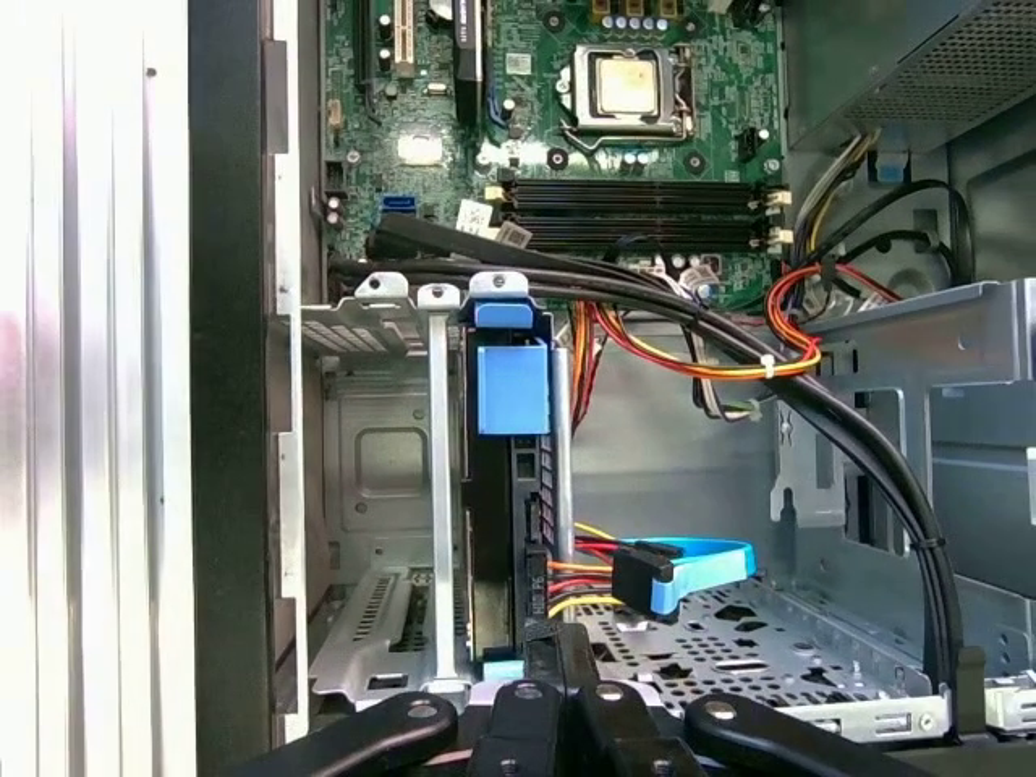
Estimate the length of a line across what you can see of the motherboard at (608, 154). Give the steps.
Physical size ≈ 24.3 cm
Edges: (324, 154), (781, 154)
Size in the image = 781 - 324 = 457 px
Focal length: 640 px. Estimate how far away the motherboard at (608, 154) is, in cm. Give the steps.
Depth = focal length * physical size / size in the image = 640 * 24.3 / 457 = 34.0 cm
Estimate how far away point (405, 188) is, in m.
0.326
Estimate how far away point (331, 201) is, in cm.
31.3
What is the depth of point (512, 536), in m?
0.192
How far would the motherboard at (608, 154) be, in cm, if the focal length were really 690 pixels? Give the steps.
Depth = focal length * physical size / size in the image = 690 * 24.3 / 457 = 36.7 cm
